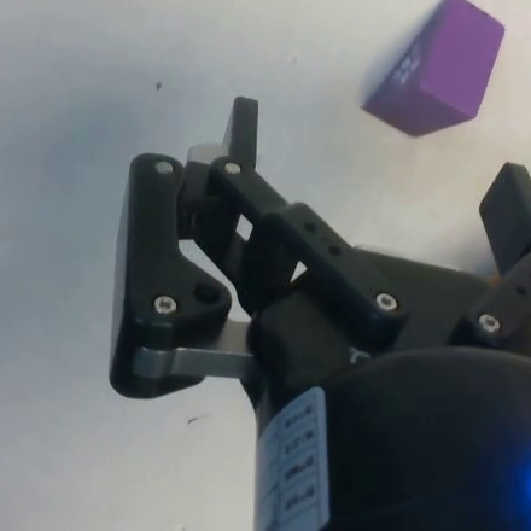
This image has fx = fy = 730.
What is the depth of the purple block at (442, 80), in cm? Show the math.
True size: about 5.7 cm
Endpoints: (404, 131), (491, 16)
Size in the image = sqrt((491 - 404)^2 + (131 - 16)^2) = 144 px
Distance from the camera = focal length * true size / size in the image = 730 * 5.7 / 144 = 28.9 cm
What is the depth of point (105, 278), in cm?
38.2
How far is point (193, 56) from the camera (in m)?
0.305
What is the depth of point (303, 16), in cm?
29.4
